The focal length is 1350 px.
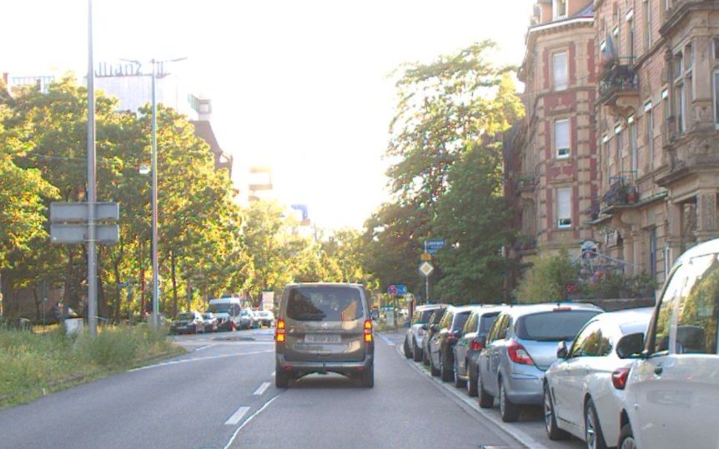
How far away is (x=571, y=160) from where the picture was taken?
237ft

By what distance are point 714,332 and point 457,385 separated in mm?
18466

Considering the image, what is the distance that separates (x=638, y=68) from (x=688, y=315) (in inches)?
1535

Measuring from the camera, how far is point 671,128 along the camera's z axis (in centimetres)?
3585

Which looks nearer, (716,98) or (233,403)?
(233,403)

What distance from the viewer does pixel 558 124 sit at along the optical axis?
241 feet

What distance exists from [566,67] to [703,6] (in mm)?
40133

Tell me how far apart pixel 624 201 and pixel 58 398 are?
2878 centimetres

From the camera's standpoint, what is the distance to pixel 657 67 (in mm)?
43171

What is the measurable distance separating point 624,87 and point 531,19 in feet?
113

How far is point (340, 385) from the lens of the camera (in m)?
25.7

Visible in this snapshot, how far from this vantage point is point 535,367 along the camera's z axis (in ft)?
57.1

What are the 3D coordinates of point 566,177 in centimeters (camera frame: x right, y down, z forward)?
(1112, -237, 7254)

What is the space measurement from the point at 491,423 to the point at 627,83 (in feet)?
106

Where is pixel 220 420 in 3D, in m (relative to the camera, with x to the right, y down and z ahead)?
(-1.82, 2.44, 17.51)

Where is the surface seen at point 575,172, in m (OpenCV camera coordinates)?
(11.50, -2.59, 72.06)

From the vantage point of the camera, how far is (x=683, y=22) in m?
34.2

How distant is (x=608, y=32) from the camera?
5230 cm

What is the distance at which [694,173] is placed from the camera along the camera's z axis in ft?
108
